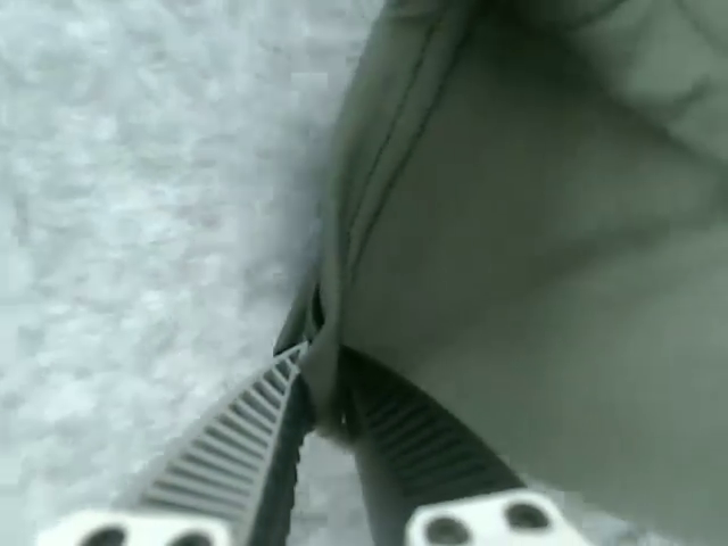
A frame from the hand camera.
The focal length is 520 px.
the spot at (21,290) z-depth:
5.1 inches
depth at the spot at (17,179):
4.8 inches
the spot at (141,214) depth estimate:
4.9 inches
